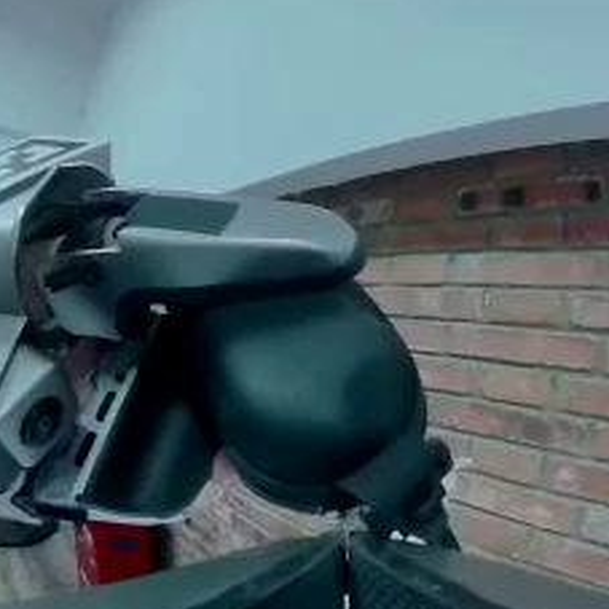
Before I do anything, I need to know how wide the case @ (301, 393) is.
6.4cm
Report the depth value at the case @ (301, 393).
11.2cm
